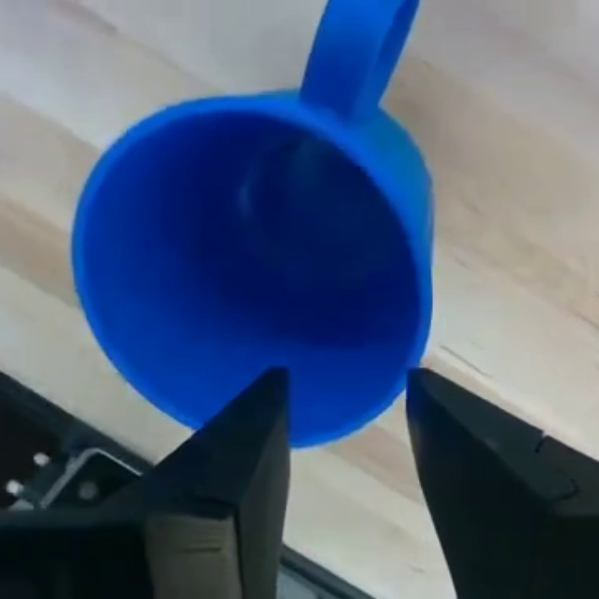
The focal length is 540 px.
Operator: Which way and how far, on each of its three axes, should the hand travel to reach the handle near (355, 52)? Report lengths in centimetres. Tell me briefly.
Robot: 0.1 cm left, 6.4 cm up and 2.7 cm forward.
